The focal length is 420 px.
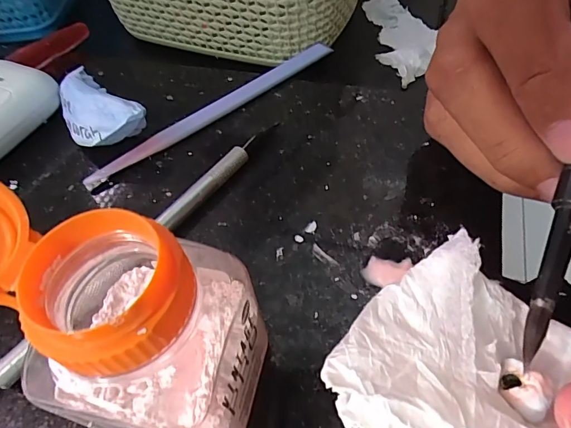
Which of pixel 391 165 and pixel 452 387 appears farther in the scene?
pixel 391 165

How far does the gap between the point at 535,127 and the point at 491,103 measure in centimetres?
1.3

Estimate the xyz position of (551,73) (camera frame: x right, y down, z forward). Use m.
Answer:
(0.062, -0.033, 0.097)

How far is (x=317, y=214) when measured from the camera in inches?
6.36

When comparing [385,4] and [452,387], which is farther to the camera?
[385,4]

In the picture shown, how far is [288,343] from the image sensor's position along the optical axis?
133 millimetres

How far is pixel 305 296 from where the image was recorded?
142 millimetres

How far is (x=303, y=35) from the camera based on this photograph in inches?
9.00

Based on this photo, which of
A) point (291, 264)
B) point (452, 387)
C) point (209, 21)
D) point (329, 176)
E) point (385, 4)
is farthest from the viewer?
point (385, 4)

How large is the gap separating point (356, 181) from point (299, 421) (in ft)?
0.301

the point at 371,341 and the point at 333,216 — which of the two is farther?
the point at 333,216

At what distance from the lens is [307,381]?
0.410 feet

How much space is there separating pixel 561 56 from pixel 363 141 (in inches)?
3.60

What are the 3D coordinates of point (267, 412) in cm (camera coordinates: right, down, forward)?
(-0.5, 5.7, 12.1)

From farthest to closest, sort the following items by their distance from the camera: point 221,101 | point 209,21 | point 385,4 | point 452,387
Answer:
point 385,4 > point 209,21 > point 221,101 > point 452,387

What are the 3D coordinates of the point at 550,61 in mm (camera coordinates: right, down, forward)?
(62, -35, 97)

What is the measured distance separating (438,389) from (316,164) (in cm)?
11.1

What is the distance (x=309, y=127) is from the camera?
0.191 metres

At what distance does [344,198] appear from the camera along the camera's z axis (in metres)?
0.165

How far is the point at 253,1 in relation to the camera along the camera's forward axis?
0.710 feet

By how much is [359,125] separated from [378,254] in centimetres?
6.8

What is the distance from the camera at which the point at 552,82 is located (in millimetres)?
97
